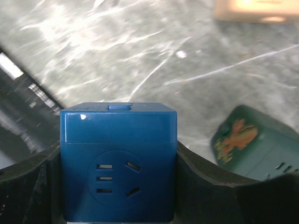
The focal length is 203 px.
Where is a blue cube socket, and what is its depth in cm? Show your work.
Pixel: (118, 140)
Opposite edges: (61, 162), (175, 162)
Size in pixels = 175 - 61 = 114 px
Real size ~ 5.5 cm
Depth = focal length * real size / size in pixels = 203 * 5.5 / 114 = 9.8 cm
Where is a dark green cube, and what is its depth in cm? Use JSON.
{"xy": [264, 151], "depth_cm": 15.0}
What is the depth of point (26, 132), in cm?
25.6
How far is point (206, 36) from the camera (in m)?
0.18
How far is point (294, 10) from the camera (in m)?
0.11
